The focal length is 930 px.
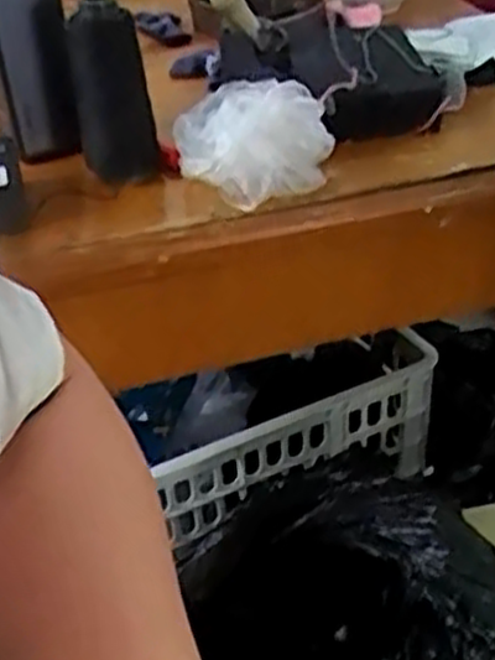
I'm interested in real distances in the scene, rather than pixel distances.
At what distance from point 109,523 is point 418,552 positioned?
395mm

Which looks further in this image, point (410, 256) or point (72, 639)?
point (410, 256)

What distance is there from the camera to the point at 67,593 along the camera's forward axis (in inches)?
13.17

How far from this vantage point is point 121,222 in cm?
59.0

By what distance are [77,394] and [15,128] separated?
1.106ft

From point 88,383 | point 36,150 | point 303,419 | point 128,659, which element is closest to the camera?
point 128,659

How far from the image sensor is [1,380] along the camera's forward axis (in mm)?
324

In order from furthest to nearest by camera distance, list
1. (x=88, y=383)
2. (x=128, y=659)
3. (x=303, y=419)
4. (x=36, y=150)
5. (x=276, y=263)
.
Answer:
(x=303, y=419)
(x=36, y=150)
(x=276, y=263)
(x=88, y=383)
(x=128, y=659)

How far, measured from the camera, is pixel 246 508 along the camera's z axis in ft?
2.907

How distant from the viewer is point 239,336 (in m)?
0.630

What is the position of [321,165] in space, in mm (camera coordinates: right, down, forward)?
(49, -107, 622)

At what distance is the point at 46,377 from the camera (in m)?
0.359

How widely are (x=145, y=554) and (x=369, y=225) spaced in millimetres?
336

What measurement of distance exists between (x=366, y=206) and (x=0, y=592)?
36.1cm

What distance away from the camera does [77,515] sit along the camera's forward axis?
345mm

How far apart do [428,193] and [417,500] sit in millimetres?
239

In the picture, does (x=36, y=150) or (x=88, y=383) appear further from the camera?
(x=36, y=150)

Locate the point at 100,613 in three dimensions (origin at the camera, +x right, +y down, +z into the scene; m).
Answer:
(-0.053, 0.102, 0.330)

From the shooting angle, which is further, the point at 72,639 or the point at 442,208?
the point at 442,208

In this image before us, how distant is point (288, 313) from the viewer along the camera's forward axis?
0.618 m

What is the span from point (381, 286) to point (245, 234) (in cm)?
10.1

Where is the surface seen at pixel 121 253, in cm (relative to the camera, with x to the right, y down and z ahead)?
(-7.5, -4.5, 57.7)

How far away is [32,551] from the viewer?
340 millimetres
